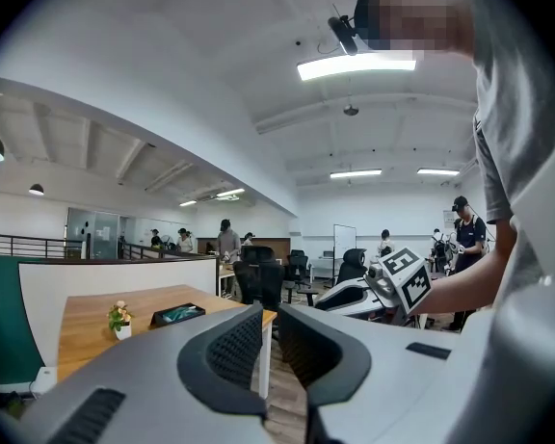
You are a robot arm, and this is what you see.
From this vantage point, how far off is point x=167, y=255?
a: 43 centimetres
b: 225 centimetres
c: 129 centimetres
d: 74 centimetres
b
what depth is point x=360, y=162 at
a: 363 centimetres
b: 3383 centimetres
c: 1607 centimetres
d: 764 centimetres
a
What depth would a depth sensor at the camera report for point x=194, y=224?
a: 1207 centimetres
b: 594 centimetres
b
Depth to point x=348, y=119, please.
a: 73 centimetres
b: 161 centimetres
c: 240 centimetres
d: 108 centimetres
c
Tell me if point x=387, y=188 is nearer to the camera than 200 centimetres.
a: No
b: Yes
a
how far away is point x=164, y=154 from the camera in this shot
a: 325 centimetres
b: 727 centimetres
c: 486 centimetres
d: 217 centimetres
a
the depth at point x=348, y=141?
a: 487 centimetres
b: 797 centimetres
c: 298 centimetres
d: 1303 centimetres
c
